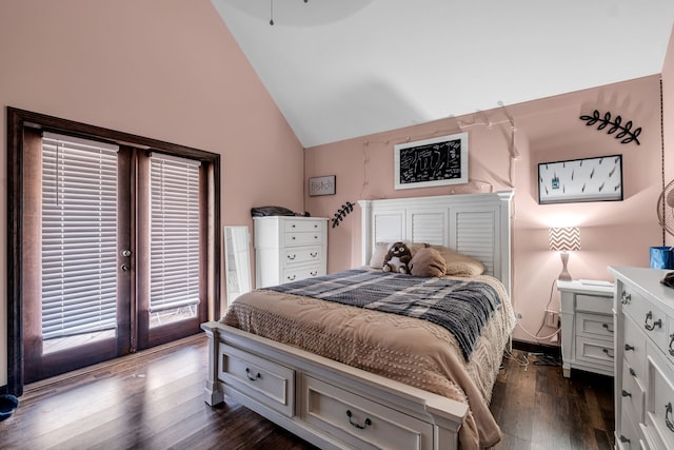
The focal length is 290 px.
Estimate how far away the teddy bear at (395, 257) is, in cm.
284.4
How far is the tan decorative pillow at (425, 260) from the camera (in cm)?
259.6
